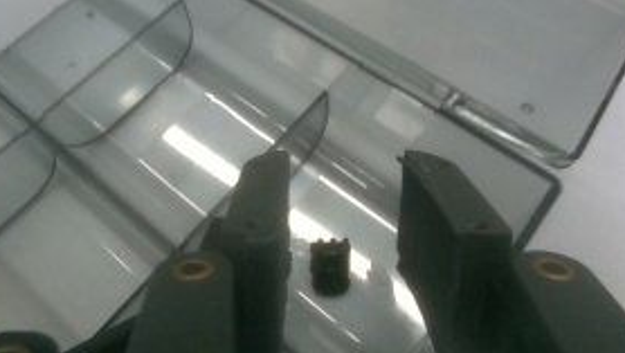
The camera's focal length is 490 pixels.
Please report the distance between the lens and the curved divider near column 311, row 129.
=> Approximately 5.6 inches.
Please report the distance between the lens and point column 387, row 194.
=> Approximately 5.9 inches.
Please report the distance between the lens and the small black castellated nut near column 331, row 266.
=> Approximately 5.4 inches.
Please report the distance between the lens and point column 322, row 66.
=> Approximately 6.3 inches.
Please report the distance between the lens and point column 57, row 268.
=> Approximately 5.6 inches.
